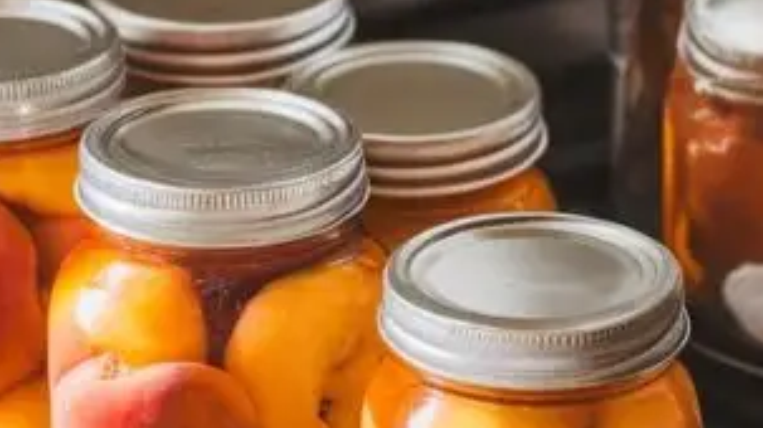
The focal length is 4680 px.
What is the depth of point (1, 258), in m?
1.424
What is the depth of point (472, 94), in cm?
148.9
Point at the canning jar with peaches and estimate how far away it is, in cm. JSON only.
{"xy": [217, 381], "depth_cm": 136.4}
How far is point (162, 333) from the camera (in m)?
1.370
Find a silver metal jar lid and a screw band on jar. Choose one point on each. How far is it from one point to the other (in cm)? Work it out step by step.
Silver metal jar lid: at (535, 303), depth ≈ 132.7 cm
Screw band on jar: at (220, 172), depth ≈ 137.0 cm
Offset across the image ≈ 9.8 cm
Depth offset = 137.0 - 132.7 = 4.3 cm
Straight-line distance = sqrt(offset across the image^2 + depth offset^2) = sqrt(9.8^2 + 4.3^2) = 10.7 cm
